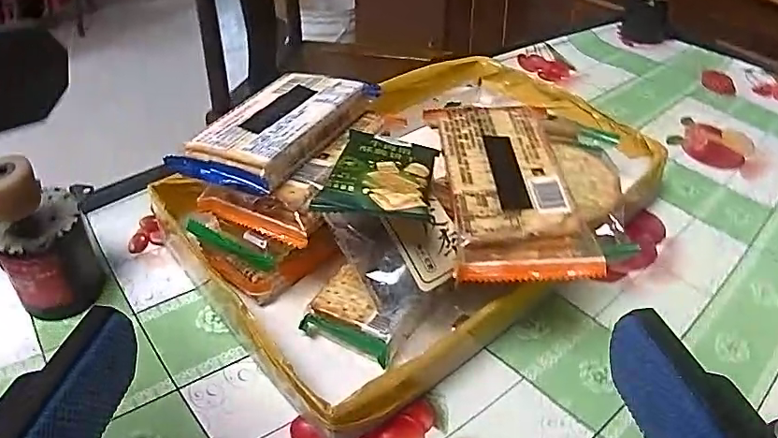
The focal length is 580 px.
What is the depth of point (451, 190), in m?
0.27
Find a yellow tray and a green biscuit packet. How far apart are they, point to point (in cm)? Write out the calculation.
Yellow tray: pixel (482, 312), depth ≈ 24.4 cm
Green biscuit packet: pixel (382, 177), depth ≈ 26.6 cm
Gap in the image plane ≈ 7.3 cm
Depth gap = 26.6 − 24.4 = 2.2 cm
Straight-line distance = √(gap in the image plane² + depth gap²) = √(7.3² + 2.2²) = 7.6 cm
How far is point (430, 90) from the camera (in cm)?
44.4
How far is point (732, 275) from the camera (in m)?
0.30
